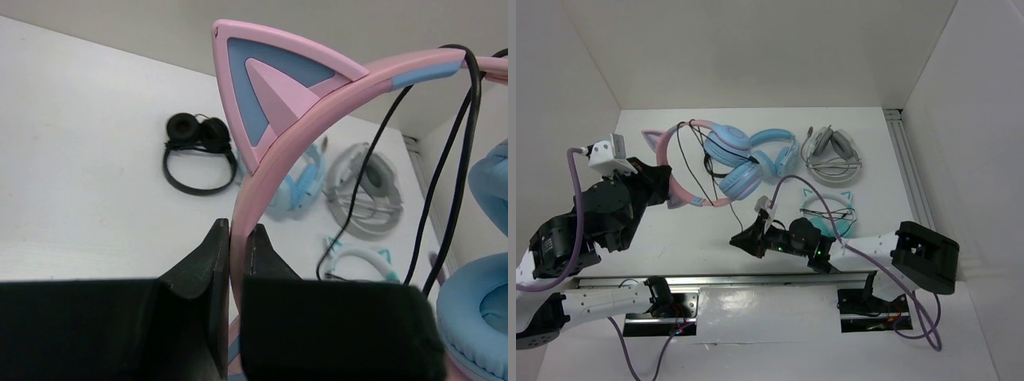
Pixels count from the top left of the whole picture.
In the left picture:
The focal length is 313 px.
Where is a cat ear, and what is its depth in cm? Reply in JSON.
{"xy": [270, 88], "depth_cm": 10.4}
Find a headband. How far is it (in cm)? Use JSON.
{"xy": [275, 163], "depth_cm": 11.1}
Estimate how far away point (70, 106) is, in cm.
59.7
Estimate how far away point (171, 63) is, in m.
0.748
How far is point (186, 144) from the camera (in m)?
0.623
